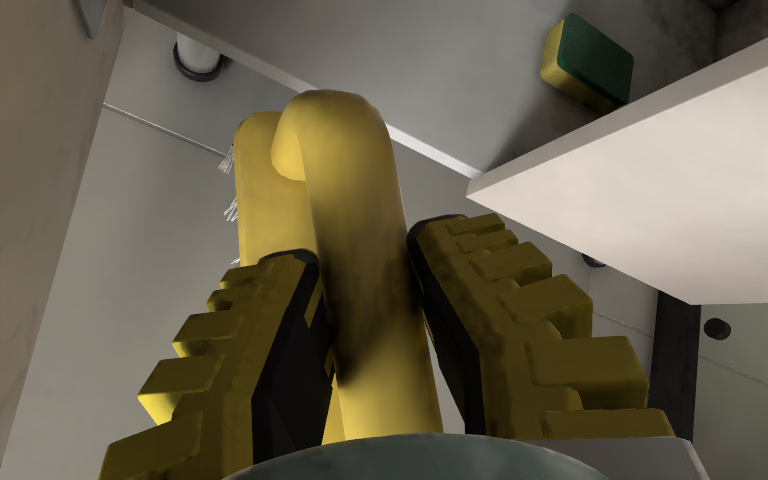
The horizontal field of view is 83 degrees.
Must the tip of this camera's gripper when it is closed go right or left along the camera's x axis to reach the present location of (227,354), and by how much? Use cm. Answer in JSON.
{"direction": "left", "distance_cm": 2.8}

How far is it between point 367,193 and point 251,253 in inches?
2.13

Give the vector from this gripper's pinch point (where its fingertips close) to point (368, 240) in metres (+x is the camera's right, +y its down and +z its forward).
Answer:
(-0.001, -0.017, -0.005)

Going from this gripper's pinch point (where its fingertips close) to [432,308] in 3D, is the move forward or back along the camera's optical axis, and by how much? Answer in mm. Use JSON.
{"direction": "back", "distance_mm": 23}

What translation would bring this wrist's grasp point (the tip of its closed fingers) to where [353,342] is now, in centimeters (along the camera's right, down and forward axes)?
(-0.5, 0.8, -0.9)

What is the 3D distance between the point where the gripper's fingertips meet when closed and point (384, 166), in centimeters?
3.7

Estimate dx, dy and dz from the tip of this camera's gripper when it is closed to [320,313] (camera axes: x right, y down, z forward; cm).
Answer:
(-1.3, 0.2, -0.5)

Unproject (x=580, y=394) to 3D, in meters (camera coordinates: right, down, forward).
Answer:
(0.029, 0.023, 0.065)

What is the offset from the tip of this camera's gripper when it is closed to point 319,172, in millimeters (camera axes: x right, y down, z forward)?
(-14, -35, -3)

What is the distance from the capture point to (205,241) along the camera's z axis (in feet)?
1.358

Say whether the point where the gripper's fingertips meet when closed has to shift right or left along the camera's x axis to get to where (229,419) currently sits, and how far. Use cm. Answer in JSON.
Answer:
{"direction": "left", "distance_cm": 2.3}

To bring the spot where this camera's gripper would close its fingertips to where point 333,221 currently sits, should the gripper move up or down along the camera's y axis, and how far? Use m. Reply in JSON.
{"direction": "up", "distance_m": 0.022}

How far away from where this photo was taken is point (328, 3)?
36.2 cm

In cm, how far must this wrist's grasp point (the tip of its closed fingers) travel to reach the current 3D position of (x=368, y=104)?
5.7

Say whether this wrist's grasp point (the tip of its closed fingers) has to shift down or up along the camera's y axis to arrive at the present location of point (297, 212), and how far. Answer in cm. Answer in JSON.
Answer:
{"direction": "up", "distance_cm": 2.7}

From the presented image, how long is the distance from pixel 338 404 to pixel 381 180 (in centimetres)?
8.0

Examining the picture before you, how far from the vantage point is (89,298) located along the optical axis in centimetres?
36.9

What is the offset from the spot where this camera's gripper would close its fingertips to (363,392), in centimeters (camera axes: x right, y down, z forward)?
(-0.2, 2.0, -1.0)

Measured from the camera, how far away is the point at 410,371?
4.36 inches

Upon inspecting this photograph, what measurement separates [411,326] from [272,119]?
0.303 feet
